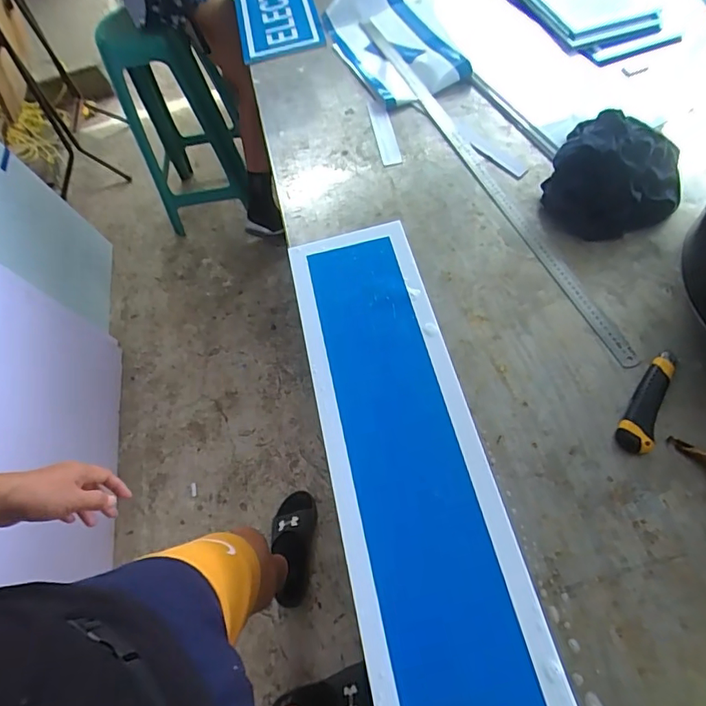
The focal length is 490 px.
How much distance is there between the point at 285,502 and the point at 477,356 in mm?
843

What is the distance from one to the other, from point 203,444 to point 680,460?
122.6 cm

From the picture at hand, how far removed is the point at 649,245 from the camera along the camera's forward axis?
777 mm

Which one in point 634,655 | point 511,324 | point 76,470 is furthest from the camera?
point 511,324

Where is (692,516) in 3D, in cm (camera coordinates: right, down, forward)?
(39.2, 18.9, 56.8)

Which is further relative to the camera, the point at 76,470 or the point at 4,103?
the point at 4,103

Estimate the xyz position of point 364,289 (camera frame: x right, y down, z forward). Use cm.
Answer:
(1.8, -10.0, 77.5)

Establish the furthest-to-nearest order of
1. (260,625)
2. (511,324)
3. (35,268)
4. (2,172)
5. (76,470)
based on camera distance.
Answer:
(35,268)
(2,172)
(260,625)
(511,324)
(76,470)

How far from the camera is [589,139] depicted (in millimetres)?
780

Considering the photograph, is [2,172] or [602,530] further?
[2,172]

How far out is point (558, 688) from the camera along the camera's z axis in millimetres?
503

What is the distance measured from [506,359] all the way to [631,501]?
232mm

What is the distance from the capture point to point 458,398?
67.2cm

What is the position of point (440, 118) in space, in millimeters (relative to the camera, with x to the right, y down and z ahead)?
(182, -486, 1021)

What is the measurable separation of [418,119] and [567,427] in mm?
681

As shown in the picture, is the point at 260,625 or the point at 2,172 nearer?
the point at 260,625

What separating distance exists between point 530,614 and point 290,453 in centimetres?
97.9

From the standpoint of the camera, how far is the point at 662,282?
0.731m

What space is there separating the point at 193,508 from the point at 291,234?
885 mm

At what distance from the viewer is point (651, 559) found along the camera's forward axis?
21.75 inches

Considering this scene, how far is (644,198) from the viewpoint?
0.769 meters

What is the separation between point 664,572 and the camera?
0.544m

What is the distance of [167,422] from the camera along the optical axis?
152.3 cm
